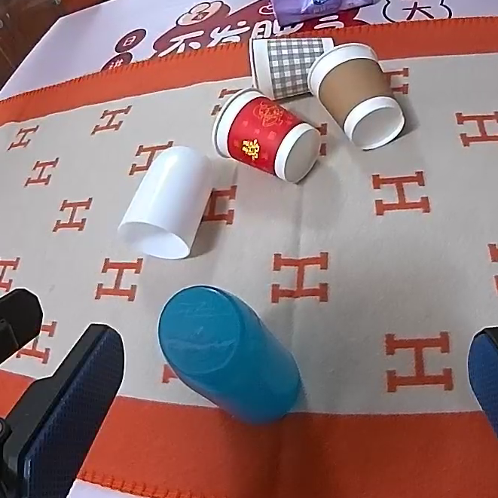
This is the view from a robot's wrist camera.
To reach the brown paper cup at (349, 82) from the image centre, should the gripper move away from or towards the image's right edge?
Options: towards | away from
Answer: towards
If the camera may only move in a straight line, which of the blue cup at (219, 347) or the red paper cup at (257, 133) is the shorter trip to bump?
Options: the blue cup | the red paper cup
Answer: the blue cup
If the red paper cup at (257, 133) and the brown paper cup at (349, 82) were packed into a tray keeping their left-to-right order from the photo, which end would the brown paper cup at (349, 82) go in, right or left?
Options: right | left
Answer: right
If you crop this photo a little at a time from the top edge, which of the blue cup at (219, 347) or the brown paper cup at (349, 82) gets cut off first?
Options: the blue cup | the brown paper cup
Answer: the brown paper cup
With equal real widths, which would appear narrower in the image: the brown paper cup at (349, 82) or the blue cup at (219, 347)?
Options: the blue cup | the brown paper cup
Answer: the brown paper cup
